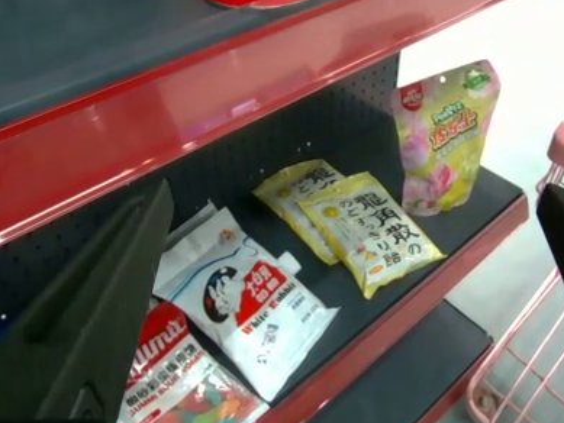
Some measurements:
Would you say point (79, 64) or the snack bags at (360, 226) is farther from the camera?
The snack bags at (360, 226)
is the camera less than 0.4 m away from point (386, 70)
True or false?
False
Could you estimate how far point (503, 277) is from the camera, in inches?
~44.7 in
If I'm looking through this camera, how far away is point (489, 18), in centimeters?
~228.3 cm
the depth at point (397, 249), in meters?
~0.625 m
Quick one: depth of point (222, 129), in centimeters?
~23.9 cm
